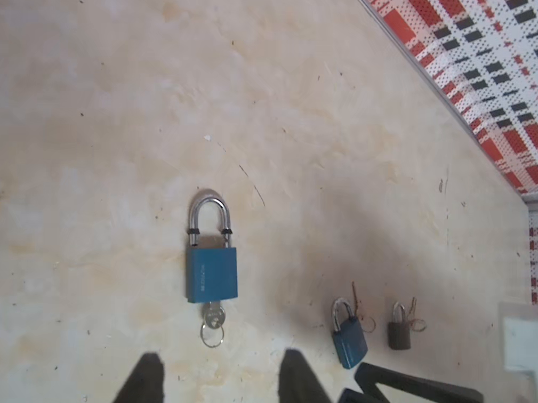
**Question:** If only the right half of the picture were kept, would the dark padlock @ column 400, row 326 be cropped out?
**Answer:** No

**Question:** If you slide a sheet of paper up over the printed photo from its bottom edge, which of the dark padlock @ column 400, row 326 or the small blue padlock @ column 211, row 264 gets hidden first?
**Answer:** The dark padlock

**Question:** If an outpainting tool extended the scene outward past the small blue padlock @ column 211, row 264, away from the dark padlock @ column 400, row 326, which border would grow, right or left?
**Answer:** Left

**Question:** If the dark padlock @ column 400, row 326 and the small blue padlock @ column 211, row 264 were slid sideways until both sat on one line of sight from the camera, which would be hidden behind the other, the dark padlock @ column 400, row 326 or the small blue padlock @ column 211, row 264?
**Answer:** The dark padlock

